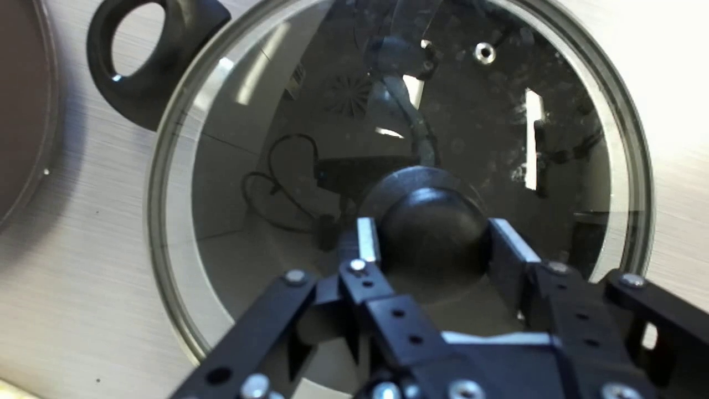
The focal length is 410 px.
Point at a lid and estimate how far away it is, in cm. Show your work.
Pixel: (316, 79)
Edge pixels: (149, 195), (631, 103)
Size in the image = √((631 − 149)² + (195 − 103)²) = 491 px
Actual size ≈ 24.4 cm
Depth = focal length × actual size ÷ size in the image = 410 × 24.4 ÷ 491 = 20.4 cm
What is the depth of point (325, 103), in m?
0.20
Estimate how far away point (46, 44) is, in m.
0.27
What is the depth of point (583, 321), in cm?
9.5
